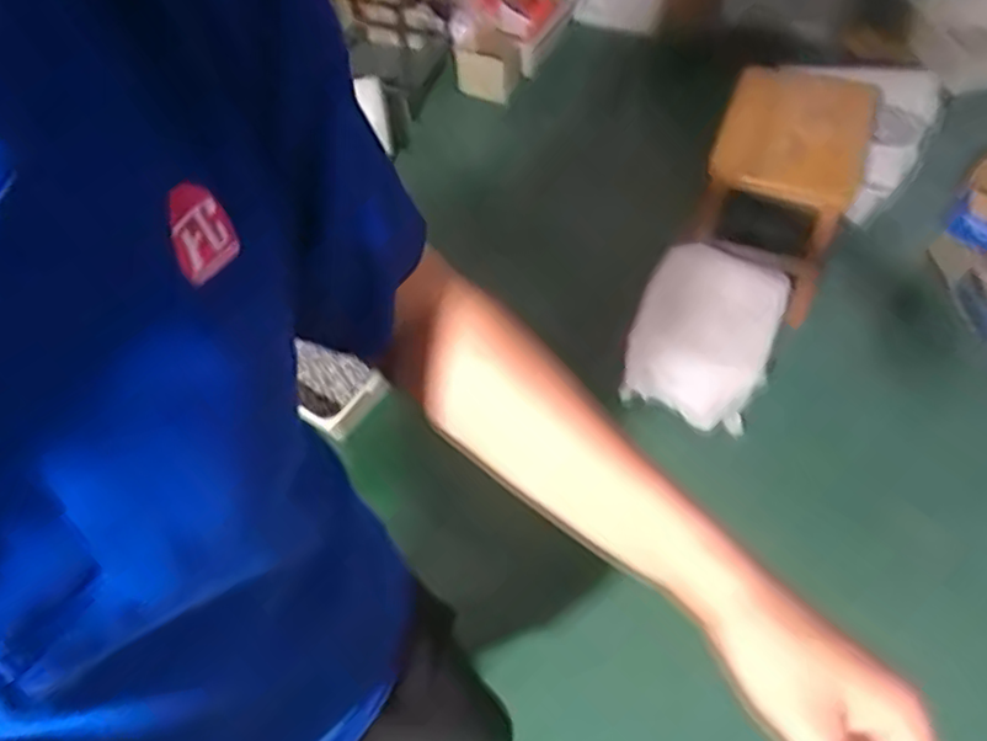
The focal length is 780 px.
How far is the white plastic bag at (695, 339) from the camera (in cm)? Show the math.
Endpoints: (754, 262), (691, 427)
Physical size ~ 33.4 cm
Apparent size = sqrt((754 - 691)**2 + (427 - 262)**2) = 177 px
Depth = focal length * physical size / apparent size = 780 * 33.4 / 177 = 147.2 cm
